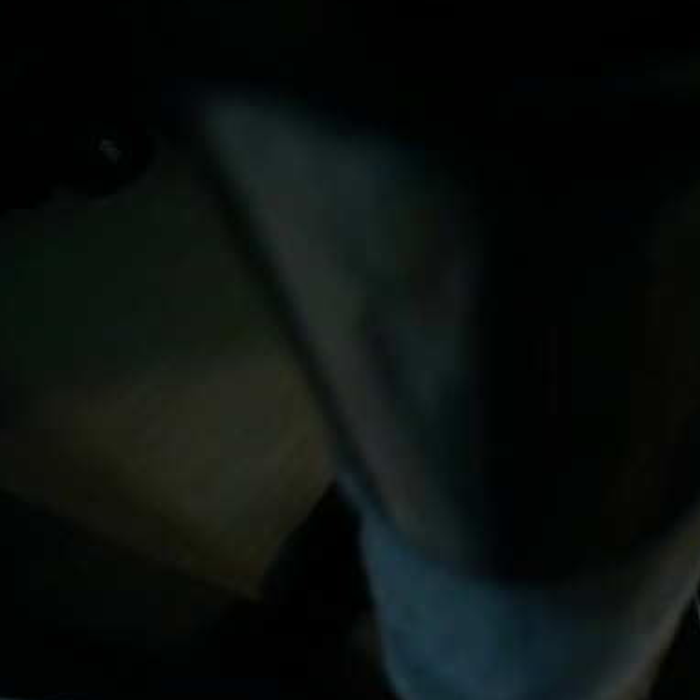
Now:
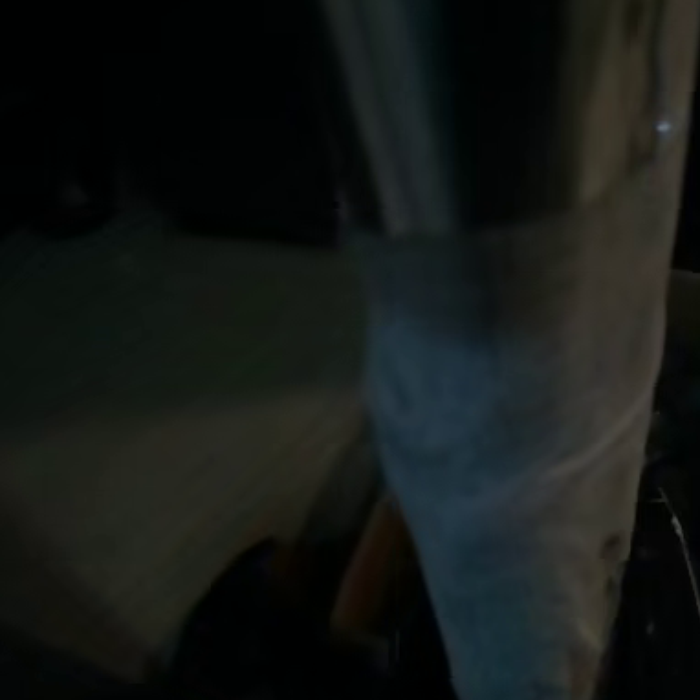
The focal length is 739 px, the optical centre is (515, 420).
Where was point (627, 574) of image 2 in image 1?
on the gripper
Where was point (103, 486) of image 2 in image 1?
[193, 435]
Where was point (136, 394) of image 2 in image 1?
[210, 343]
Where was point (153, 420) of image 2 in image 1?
[230, 366]
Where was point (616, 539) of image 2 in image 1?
on the gripper
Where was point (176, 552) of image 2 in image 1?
[273, 490]
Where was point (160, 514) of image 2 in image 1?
[252, 455]
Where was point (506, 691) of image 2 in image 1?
on the gripper
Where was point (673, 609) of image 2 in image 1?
on the gripper
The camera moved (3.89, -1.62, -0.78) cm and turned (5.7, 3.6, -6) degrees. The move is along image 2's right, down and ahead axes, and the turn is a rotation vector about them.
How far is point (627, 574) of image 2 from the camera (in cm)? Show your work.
In image 1: it moves with the camera, so can't triangulate
Depth ≈ 6.9 cm
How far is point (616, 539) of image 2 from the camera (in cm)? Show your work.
In image 1: it moves with the camera, so can't triangulate
Depth ≈ 6.0 cm
